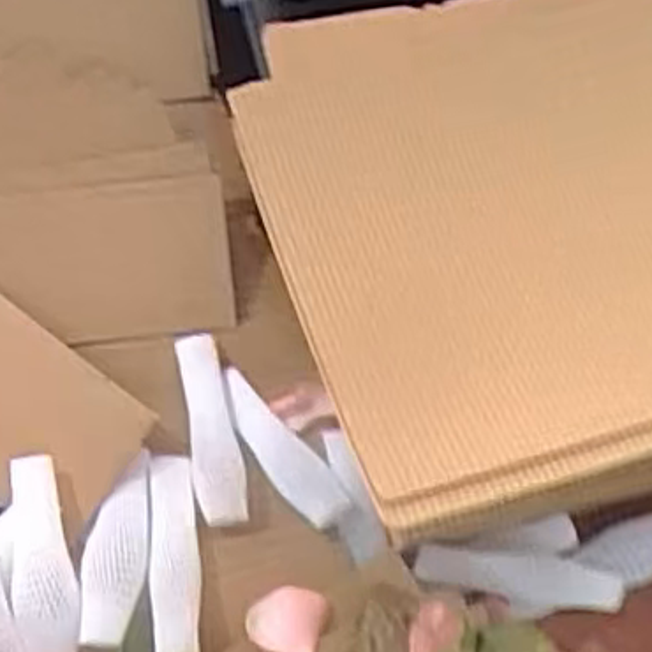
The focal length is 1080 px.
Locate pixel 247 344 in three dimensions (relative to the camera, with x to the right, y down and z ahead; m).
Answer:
(-0.041, 0.010, 0.559)

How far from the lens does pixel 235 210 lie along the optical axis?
1.949 feet

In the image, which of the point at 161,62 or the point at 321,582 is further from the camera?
the point at 161,62

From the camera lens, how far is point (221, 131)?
0.611m

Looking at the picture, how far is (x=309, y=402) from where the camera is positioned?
1.785 feet

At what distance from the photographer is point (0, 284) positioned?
555 millimetres

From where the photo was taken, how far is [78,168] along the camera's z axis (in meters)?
0.563

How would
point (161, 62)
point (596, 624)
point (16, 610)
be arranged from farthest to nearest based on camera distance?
1. point (161, 62)
2. point (596, 624)
3. point (16, 610)

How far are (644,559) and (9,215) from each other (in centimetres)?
36.6

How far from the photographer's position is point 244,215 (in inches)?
23.38

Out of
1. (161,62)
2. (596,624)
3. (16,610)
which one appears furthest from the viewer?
(161,62)

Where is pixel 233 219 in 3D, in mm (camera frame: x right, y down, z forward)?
(-50, -58, 592)

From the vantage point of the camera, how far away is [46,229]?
21.87 inches

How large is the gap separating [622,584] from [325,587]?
153 millimetres

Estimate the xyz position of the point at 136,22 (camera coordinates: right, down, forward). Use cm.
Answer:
(-10.2, -16.3, 59.3)

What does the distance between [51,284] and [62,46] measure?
13.0 centimetres

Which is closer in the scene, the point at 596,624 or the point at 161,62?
the point at 596,624

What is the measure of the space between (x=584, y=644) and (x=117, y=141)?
35.2cm

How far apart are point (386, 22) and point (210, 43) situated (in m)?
0.114

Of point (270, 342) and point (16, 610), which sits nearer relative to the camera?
point (16, 610)

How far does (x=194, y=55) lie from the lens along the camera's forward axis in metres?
0.602

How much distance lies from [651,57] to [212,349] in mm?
277

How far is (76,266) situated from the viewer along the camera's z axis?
557mm
